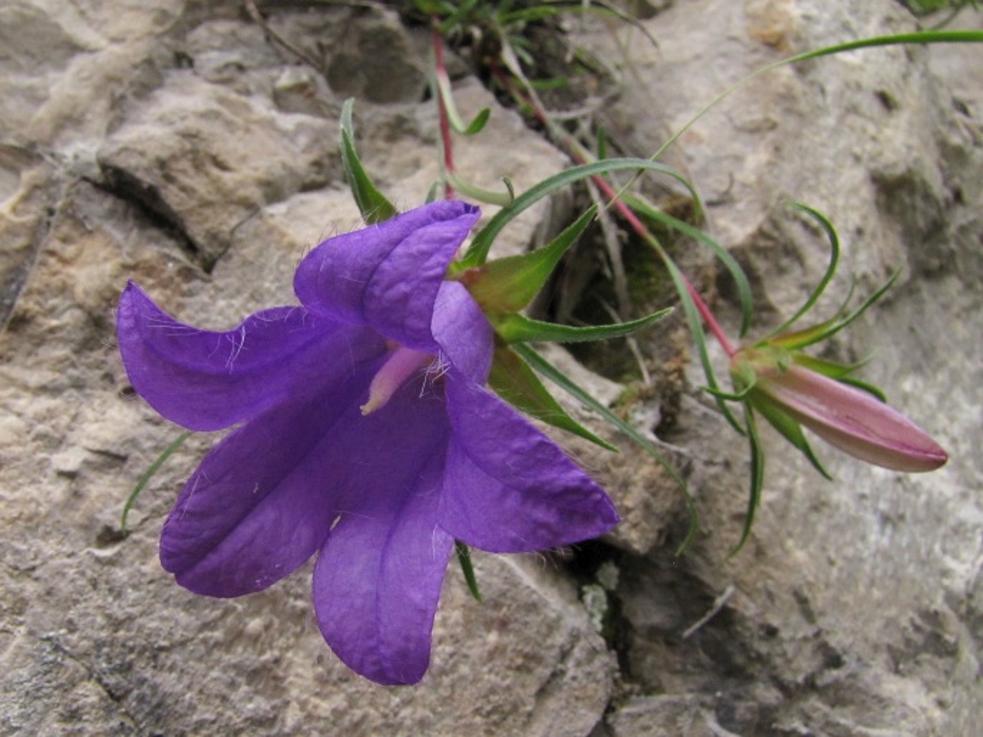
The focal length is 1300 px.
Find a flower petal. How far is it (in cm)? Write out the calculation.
Location: (386, 542)
Edge pixels: (369, 677), (409, 387)
Size in the image = sqrt((409 - 369)^2 + (677 - 387)^2) = 293 px
True size ≈ 2.7 cm
Depth = focal length * true size / size in the image = 1300 * 2.7 / 293 = 12.0 cm
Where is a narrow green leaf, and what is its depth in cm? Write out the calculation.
Location: (551, 187)
Edge pixels: (465, 253), (663, 164)
Size in the image = sqrt((663 - 465)^2 + (253 - 164)^2) = 217 px
True size ≈ 2.2 cm
Depth = focal length * true size / size in the image = 1300 * 2.2 / 217 = 13.2 cm
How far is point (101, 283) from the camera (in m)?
0.147
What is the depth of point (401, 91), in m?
0.184
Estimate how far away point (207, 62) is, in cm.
16.8
